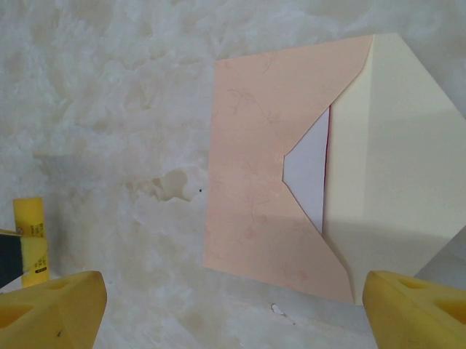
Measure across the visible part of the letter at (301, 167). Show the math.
Physical size ≈ 2.7 cm
Endpoints: (283, 167), (325, 169)
Size in the image = √((325 - 283)² + (169 - 167)²) = 42 px
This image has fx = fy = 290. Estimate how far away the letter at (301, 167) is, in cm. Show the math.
Distance = focal length · physical size / size in the image = 290 · 2.7 / 42 = 18.6 cm
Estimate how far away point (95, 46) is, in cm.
30.0
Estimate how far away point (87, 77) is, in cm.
30.7
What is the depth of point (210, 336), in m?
0.225
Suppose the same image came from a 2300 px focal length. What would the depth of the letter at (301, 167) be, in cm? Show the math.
Distance = focal length · physical size / size in the image = 2300 · 2.7 / 42 = 147.9 cm
